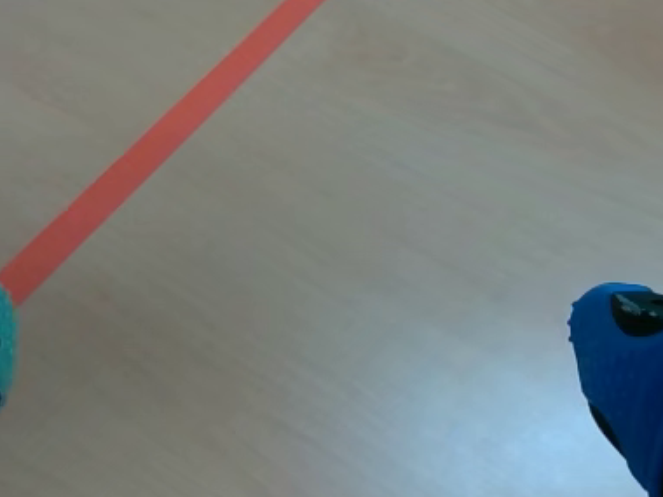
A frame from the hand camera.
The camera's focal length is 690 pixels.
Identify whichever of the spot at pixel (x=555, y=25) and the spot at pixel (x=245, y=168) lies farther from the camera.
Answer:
the spot at pixel (x=555, y=25)
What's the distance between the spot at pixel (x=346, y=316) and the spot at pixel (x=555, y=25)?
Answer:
about 0.256 m
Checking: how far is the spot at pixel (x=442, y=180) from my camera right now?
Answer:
about 0.366 m
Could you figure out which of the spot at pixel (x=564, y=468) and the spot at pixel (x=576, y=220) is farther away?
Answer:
the spot at pixel (x=576, y=220)
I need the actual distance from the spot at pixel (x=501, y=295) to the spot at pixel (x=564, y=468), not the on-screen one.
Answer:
about 0.086 m
